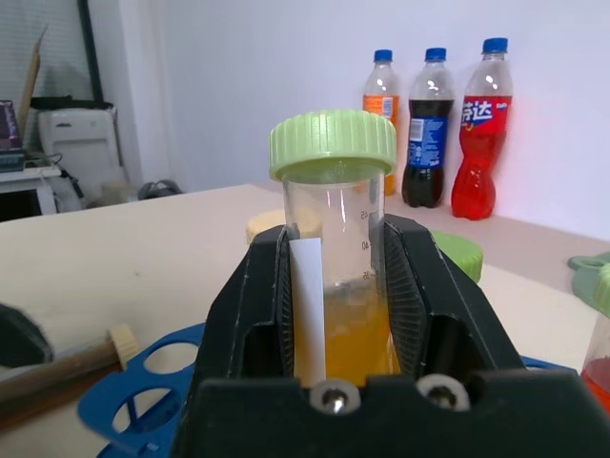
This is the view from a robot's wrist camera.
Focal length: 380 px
| distance from camera to the point at (537,43) | 49 cm. |
| the point at (489,95) depth (from camera) | 51 cm. |
| nearer to lens (the point at (496,135) / the point at (331,353)) | The point at (331,353). |
| viewer distance to the point at (521,72) | 51 cm. |
| farthest of the point at (586,296) and the point at (378,430) | The point at (586,296). |
| the point at (378,430) to the point at (586,296) straight line | 39 cm. |
